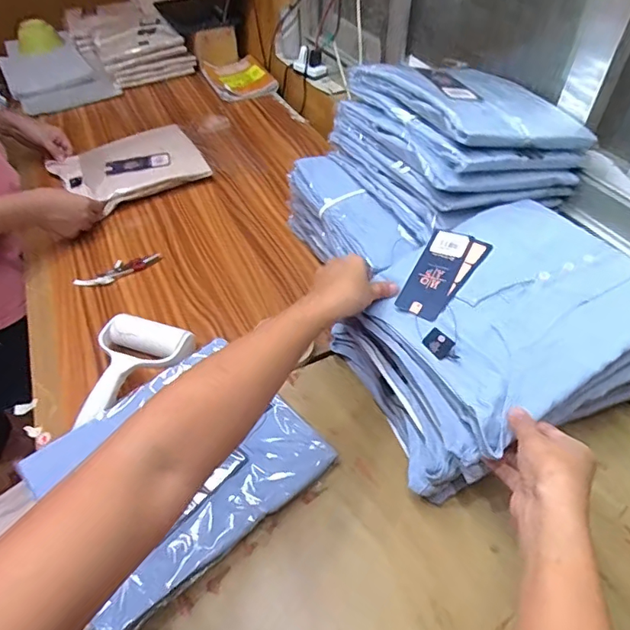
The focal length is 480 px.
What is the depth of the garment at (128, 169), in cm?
92.1
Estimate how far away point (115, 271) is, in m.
0.733
